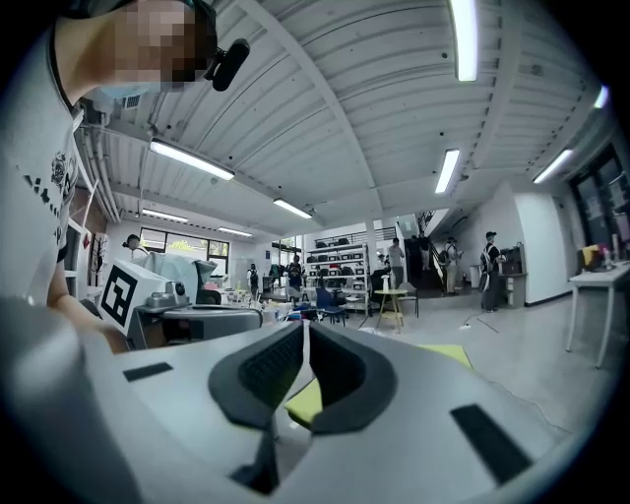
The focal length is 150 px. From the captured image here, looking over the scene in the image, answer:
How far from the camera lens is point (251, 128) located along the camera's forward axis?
4.800ft

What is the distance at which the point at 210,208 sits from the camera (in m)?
3.34

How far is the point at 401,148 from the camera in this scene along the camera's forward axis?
5.720 feet

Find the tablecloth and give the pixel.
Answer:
(448,353)

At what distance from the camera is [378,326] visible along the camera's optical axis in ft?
8.21

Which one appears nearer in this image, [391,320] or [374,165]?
[374,165]

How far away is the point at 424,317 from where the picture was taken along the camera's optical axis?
2.49 m

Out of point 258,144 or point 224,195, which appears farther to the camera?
point 224,195

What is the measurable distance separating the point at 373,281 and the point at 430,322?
64.49 inches

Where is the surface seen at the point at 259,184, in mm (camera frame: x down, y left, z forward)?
(-1292, 914, 2651)

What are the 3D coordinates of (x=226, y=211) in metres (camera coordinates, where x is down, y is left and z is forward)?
(-1.074, 2.121, 3.601)

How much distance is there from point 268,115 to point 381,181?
2349 millimetres

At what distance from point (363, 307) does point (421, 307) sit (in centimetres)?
158.2

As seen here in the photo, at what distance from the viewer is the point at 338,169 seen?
235.9 cm

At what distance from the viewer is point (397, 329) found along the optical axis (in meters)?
2.22

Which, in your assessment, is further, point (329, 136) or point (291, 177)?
point (291, 177)

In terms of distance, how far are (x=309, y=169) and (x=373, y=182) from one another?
1171mm

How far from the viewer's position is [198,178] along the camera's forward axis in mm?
2218
